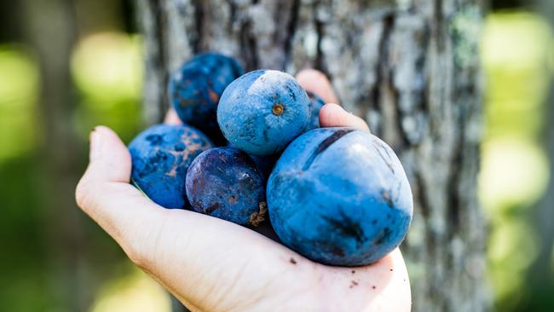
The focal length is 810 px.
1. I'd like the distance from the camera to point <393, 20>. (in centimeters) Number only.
33.4
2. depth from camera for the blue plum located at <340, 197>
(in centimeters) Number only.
25.3
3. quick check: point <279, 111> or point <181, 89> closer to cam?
point <279, 111>
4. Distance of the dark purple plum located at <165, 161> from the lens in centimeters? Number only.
29.9
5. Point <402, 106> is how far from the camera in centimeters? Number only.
34.0
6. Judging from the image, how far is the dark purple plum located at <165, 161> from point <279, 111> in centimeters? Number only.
5.4
